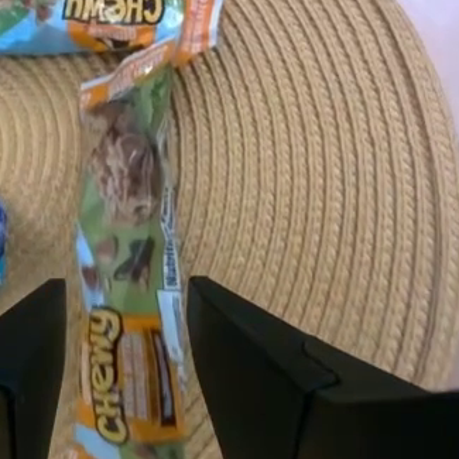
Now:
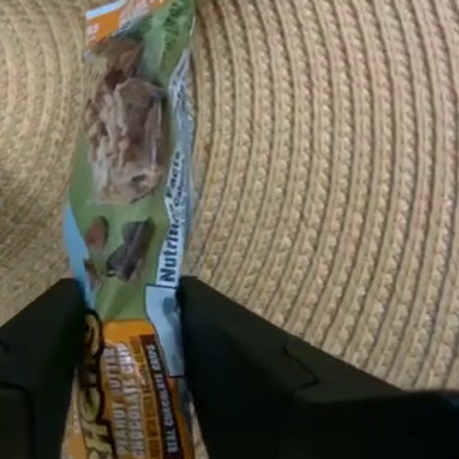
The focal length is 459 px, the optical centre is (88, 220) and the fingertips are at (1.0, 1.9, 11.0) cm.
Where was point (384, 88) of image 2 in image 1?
[316, 135]
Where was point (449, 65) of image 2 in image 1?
[367, 115]
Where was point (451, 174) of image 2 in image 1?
[371, 201]
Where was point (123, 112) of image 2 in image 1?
[124, 158]
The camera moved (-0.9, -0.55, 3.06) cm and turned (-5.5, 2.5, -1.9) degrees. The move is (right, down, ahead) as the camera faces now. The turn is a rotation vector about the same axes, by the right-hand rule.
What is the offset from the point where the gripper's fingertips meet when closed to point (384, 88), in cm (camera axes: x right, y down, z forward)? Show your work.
Same point in image 1: (316, 135)
Lens distortion: small
With the camera's turn undone = (316, 135) rotated by (5.5, -2.5, 1.9) degrees = (300, 98)
Parallax in x = 300 - 384 = -84 px
Pixels from centre = 300 - 88 = 212 px
Depth = (focal length · move right - pixels from centre · move ahead) / parallax = (459 · (-0.9) - 212 · 3.06) / (-84) = (-413.1 - 648.72) / (-84) = -1061.82 / (-84) = 12.6 cm
Right of the camera = (x - centre x) · depth / focal length = (384 - 88) · 12.6 / 459 = 8.1 cm
Down from the camera = (y - centre y) · depth / focal length = (88 - 220) · 12.6 / 459 = -3.6 cm
From the fingertips = (right, down, depth) - fingertips = (8.1, -3.6, 12.6) - (1.0, 1.9, 11.0) = (7.1, -5.5, 1.6) cm
Between the fingers? no
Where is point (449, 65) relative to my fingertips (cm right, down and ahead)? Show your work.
Same point in image 1: (367, 115)
Lens distortion: small
With the camera's turn undone = (367, 115) rotated by (5.5, -2.5, 1.9) degrees = (351, 80)
Parallax in x = 351 - 449 = -98 px
Pixels from centre = 351 - 88 = 263 px
Depth = (focal length · move right - pixels from centre · move ahead) / parallax = (459 · (-0.9) - 263 · 3.06) / (-98) = (-413.1 - 804.78) / (-98) = -1217.88 / (-98) = 12.4 cm
Right of the camera ≈ 9.9 cm
Down from the camera ≈ -4.3 cm
From the fingertips = (right, down, depth) - fingertips = (9.9, -4.3, 12.4) - (1.0, 1.9, 11.0) = (8.9, -6.2, 1.4) cm
Between the fingers? no
